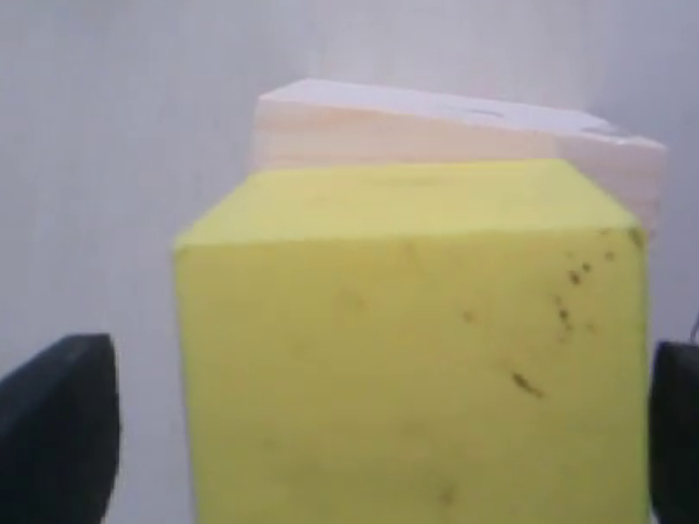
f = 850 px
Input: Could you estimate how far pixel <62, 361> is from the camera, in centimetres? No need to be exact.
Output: 11 centimetres
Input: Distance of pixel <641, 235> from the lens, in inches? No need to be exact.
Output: 4 inches
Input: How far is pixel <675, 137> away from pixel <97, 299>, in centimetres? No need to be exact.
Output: 17 centimetres
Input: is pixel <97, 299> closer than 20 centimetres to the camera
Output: No
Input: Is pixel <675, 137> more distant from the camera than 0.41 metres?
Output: No
